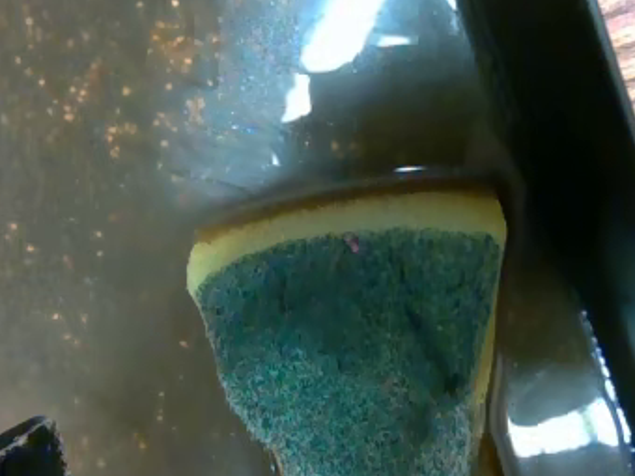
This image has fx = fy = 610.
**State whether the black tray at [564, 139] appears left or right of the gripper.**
right

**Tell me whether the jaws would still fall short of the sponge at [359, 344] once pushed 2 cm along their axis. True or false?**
false

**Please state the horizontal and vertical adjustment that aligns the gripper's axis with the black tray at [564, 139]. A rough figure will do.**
right by 4 cm, up by 4 cm

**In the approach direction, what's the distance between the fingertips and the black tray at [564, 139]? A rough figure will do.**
4 cm

